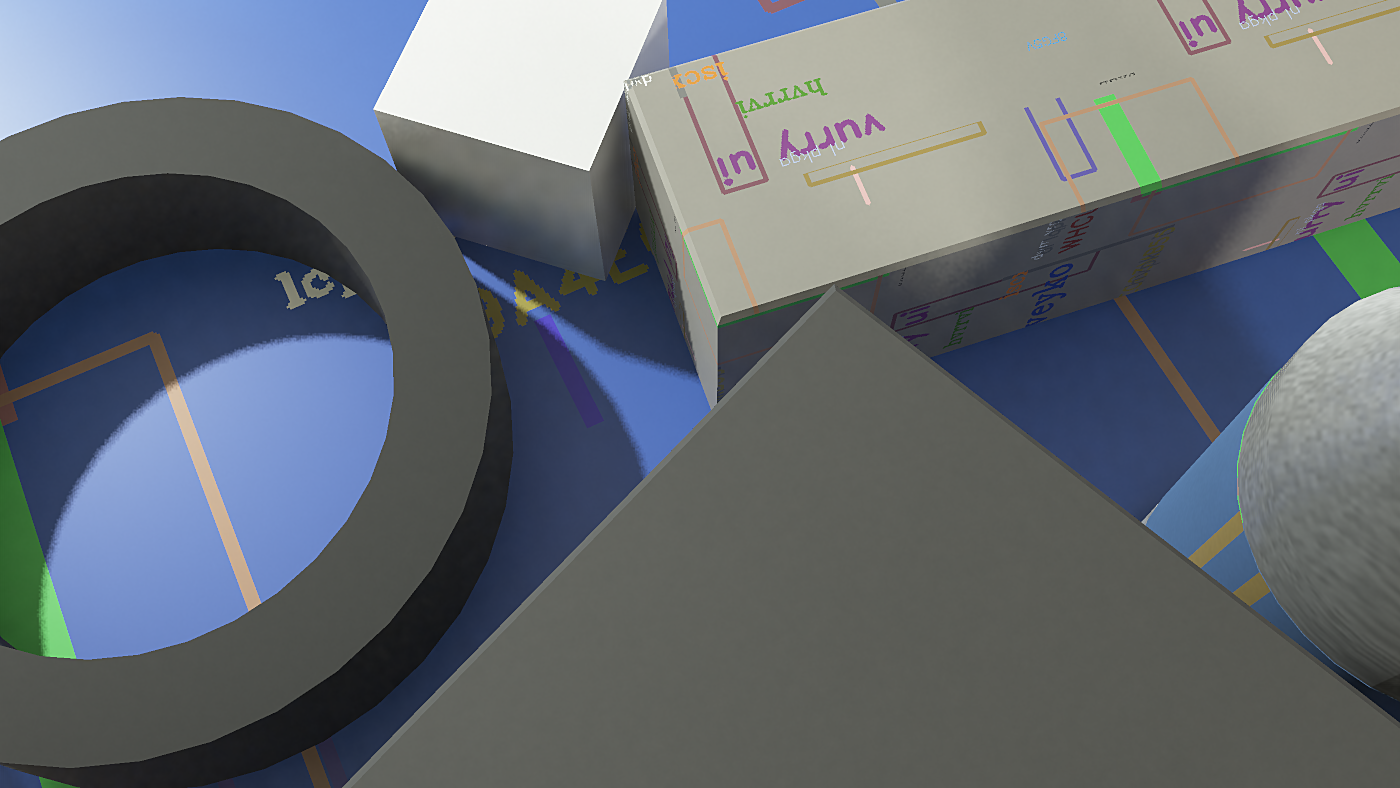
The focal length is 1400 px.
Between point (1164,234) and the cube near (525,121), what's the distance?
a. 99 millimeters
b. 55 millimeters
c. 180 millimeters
a

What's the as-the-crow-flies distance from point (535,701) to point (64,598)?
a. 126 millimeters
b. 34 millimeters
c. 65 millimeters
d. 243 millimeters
a

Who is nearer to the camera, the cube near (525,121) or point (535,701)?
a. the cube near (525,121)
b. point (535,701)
b

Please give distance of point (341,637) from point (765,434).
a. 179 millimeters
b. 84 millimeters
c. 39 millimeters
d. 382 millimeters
b

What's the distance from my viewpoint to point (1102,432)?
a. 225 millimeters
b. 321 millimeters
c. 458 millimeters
a

